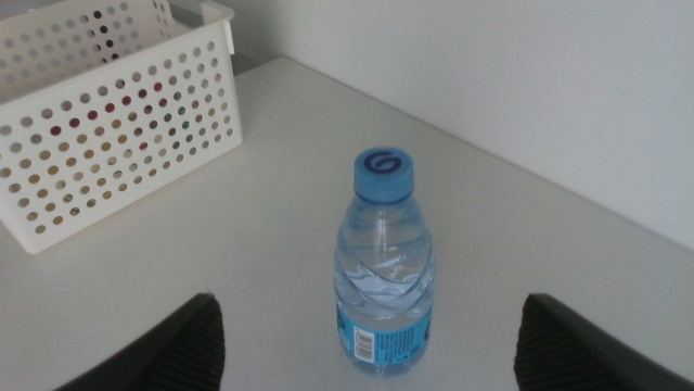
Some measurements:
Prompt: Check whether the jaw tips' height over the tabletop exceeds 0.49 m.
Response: no

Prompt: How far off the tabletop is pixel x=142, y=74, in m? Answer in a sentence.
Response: It's 0.127 m up.

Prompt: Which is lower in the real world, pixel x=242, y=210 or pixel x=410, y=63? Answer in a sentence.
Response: Pixel x=242, y=210 is lower.

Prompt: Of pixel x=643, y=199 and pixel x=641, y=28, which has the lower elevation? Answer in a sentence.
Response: It's pixel x=643, y=199.

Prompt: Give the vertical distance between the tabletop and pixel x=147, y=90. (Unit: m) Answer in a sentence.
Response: It's 0.111 m up.

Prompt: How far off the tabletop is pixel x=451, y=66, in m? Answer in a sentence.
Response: Its height is 0.085 m.

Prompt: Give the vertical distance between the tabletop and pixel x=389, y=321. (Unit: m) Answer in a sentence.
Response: It's 0.067 m up.

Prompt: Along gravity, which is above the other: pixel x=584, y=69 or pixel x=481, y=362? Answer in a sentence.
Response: Pixel x=584, y=69 is higher.

